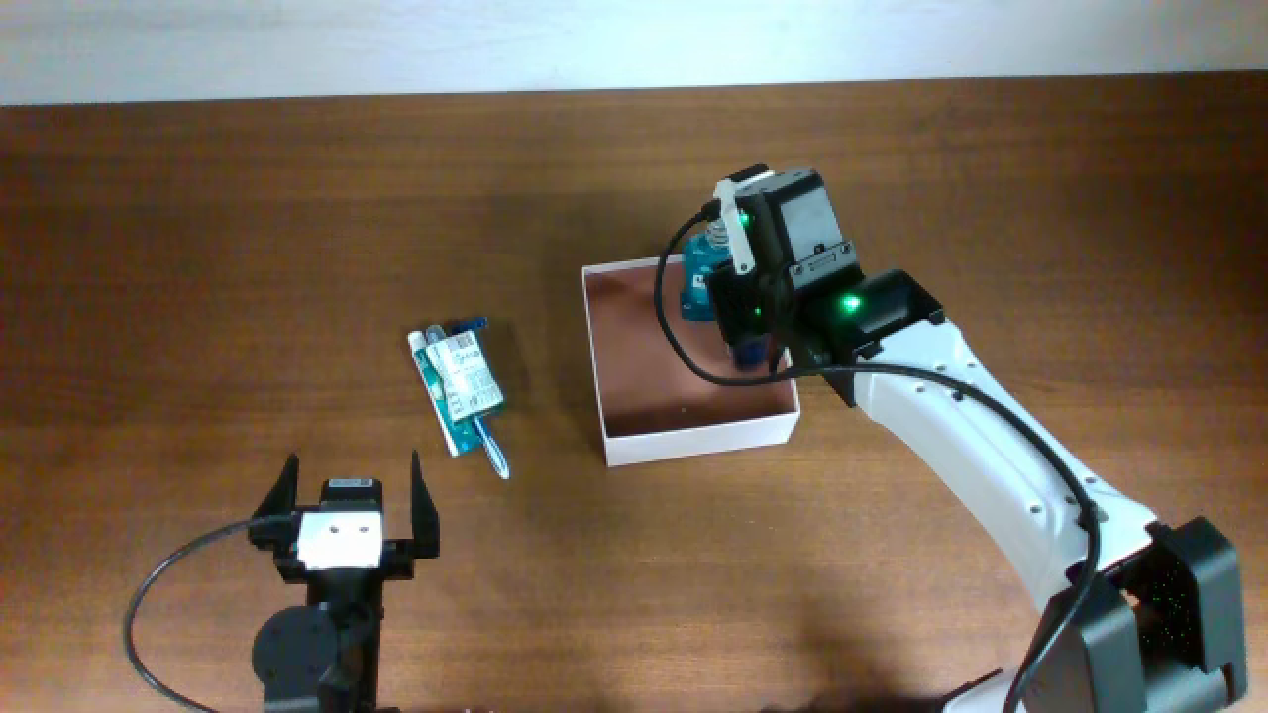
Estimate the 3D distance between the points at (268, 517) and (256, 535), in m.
0.015
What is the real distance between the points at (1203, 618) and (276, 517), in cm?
61.0
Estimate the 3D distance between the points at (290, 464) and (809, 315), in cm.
44.2
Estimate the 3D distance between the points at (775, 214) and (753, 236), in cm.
3.0
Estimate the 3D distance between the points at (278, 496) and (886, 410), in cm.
47.2
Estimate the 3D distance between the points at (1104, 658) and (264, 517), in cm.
57.5
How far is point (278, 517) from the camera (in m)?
0.700
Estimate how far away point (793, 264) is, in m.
0.608
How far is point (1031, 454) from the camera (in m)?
0.480
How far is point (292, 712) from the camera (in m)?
0.575
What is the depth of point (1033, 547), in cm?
45.8
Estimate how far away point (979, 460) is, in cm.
48.6
